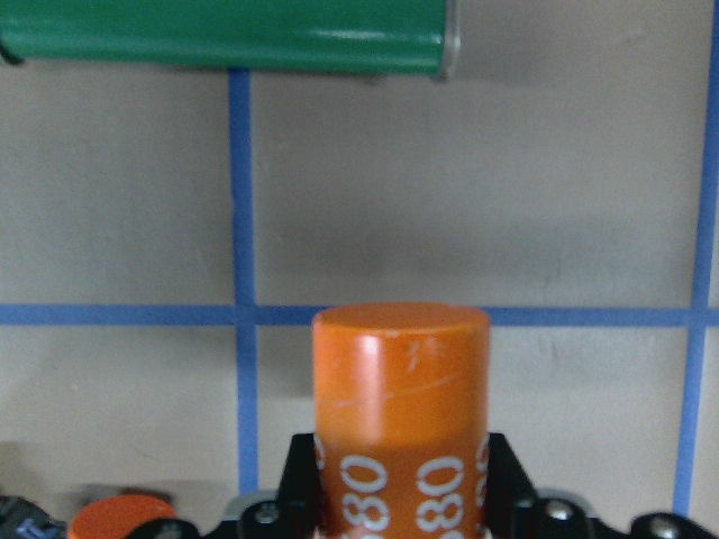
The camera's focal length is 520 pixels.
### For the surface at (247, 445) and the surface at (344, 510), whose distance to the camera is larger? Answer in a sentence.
My answer is the surface at (247, 445).

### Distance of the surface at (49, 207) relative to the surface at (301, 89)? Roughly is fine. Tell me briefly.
~129 mm

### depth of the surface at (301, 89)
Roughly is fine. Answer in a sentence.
It's 243 mm away.

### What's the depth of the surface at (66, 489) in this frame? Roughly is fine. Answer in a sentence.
The camera is 255 mm from the surface at (66, 489).

